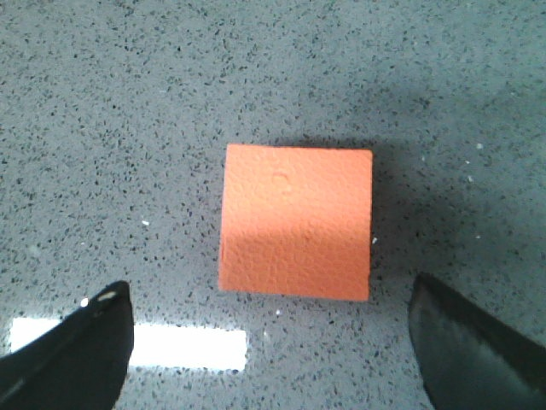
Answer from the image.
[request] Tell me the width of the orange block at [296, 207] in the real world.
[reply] ~60mm
